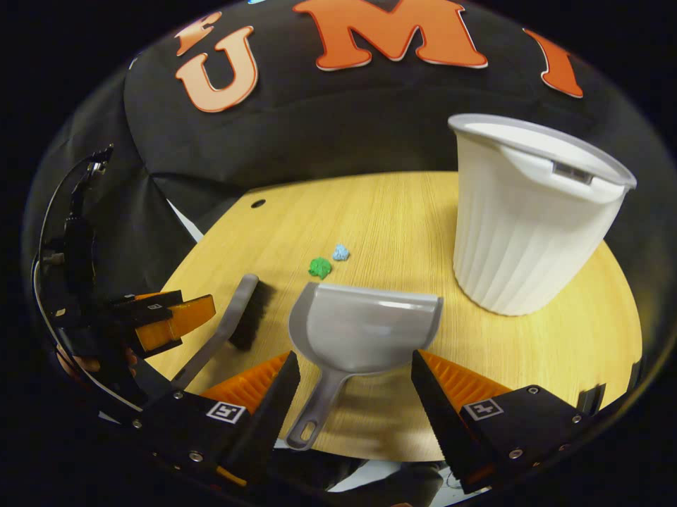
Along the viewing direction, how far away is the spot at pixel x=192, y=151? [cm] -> 60.2 centimeters
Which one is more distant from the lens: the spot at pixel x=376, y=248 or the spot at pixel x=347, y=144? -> the spot at pixel x=347, y=144
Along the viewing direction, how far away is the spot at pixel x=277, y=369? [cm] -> 11.5 centimeters
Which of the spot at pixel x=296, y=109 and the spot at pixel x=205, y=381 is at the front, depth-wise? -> the spot at pixel x=205, y=381
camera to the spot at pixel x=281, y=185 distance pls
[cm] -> 78.0 centimeters
